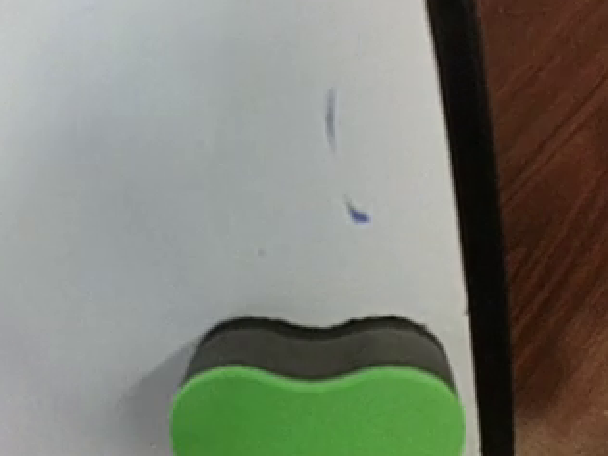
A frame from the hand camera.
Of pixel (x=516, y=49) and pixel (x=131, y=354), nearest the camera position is pixel (x=131, y=354).
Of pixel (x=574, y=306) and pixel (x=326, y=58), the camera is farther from pixel (x=574, y=306).
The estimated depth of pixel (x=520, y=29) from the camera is 30.1 centimeters.
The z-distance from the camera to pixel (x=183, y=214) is 9.0 centimeters.
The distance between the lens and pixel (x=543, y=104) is 28.0 centimeters.
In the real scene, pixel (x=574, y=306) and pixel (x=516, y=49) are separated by 13.2 centimeters, point to point.
